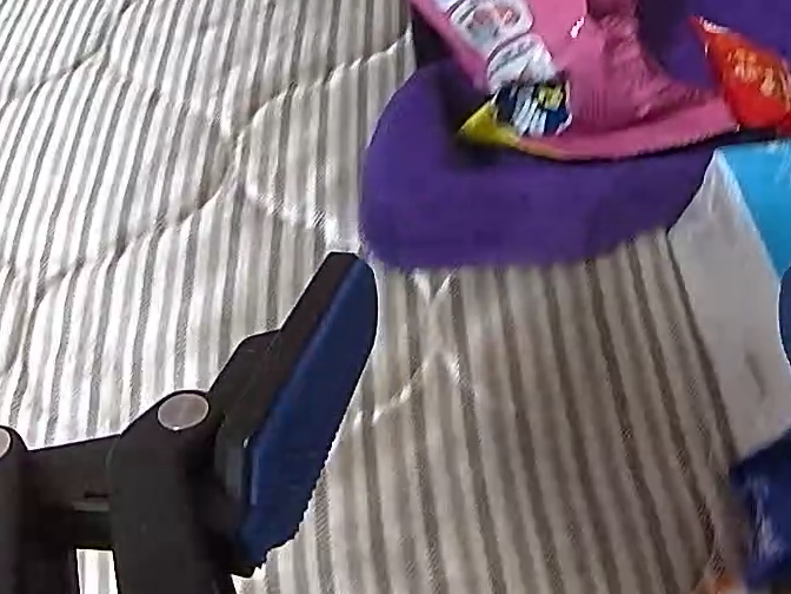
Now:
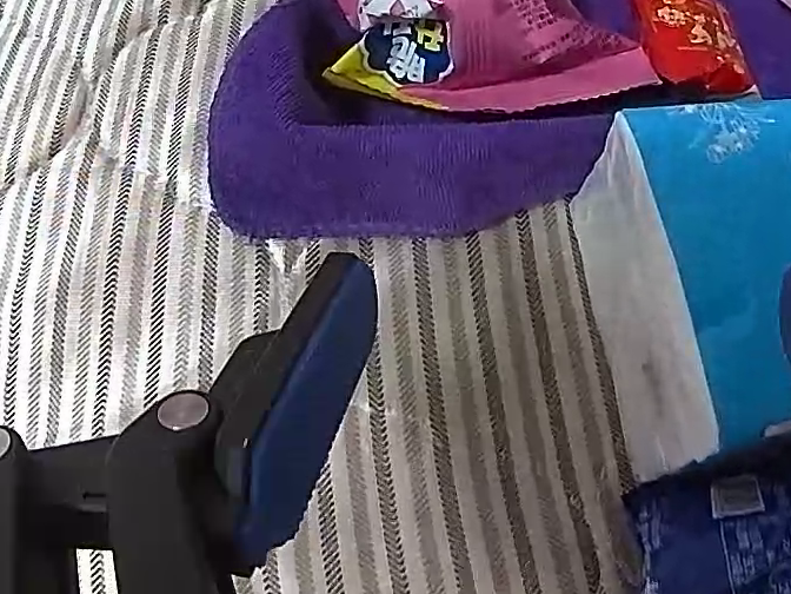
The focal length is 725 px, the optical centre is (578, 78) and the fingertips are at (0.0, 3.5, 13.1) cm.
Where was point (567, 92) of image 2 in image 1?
[664, 139]
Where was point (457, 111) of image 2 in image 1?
[573, 158]
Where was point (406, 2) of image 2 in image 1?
[534, 69]
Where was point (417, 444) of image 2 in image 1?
[555, 433]
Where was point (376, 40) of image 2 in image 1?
[503, 100]
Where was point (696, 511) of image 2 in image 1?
out of view
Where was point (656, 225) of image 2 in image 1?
[754, 244]
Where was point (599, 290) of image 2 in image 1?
[700, 300]
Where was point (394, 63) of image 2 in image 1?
[518, 118]
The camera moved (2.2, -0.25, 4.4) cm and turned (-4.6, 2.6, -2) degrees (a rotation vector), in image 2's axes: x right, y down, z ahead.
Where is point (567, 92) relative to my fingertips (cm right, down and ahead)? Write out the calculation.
Same point in image 1: (664, 139)
Lens distortion: small
Corrected for the turn = (664, 139) rotated by (4.6, -2.6, 2) degrees = (629, 83)
Disparity in x = 629 − 567 = 62 px
Pixels from centre = 629 − 578 = 51 px
Depth = (focal length × move right − pixels from centre × move ahead) ÷ disparity = (725 × 2.2 − 51 × 4.4) ÷ 62 = (1595 − 224.4) ÷ 62 = 1370.6 ÷ 62 = 22.1 cm
Right of the camera = (x − centre x) × depth ÷ focal length = (567 − 578) × 22.1 ÷ 725 = -0.3 cm
Down from the camera = (y − centre y) × depth ÷ focal length = (92 − 78) × 22.1 ÷ 725 = 0.4 cm
Offset = (right, down, depth) − fingertips = (-0.3, 0.4, 22.1) − (0.0, 3.5, 13.1) = (-0.3, -3.1, 9.0) cm
Between the fingers? no
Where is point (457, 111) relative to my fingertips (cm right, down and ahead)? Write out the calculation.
Same point in image 1: (573, 158)
Lens distortion: small
Corrected for the turn = (573, 158) rotated by (4.6, -2.6, 2) degrees = (538, 99)
Disparity in x = 538 − 457 = 81 px
Pixels from centre = 538 − 578 = -40 px
Depth = (focal length × move right − pixels from centre × move ahead) ÷ disparity = (725 × 2.2 − (-40) × 4.4) ÷ 81 = (1595 − (-176)) ÷ 81 = 1771 ÷ 81 = 21.9 cm
Right of the camera = (x − centre x) × depth ÷ focal length = (457 − 578) × 21.9 ÷ 725 = -3.7 cm
Down from the camera = (y − centre y) × depth ÷ focal length = (111 − 78) × 21.9 ÷ 725 = 1.0 cm
Offset = (right, down, depth) − fingertips = (-3.7, 1.0, 21.9) − (0.0, 3.5, 13.1) = (-3.7, -2.5, 8.8) cm
Between the fingers? no
